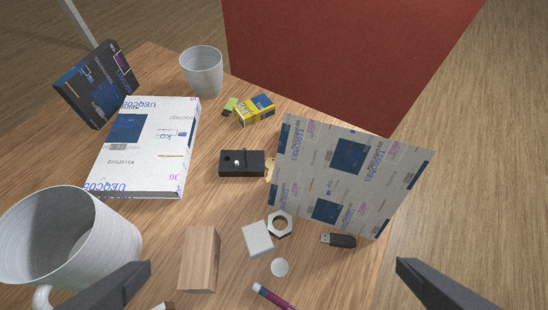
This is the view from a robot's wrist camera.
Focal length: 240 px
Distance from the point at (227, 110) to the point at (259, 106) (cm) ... 6.0
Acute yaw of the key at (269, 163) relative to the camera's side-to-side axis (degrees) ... 77
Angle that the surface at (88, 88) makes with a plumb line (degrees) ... 0
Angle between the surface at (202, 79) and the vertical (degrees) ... 5
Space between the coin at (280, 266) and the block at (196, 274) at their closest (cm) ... 6.5
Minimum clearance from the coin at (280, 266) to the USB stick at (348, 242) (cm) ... 5.0
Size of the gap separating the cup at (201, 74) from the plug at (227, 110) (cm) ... 2.4
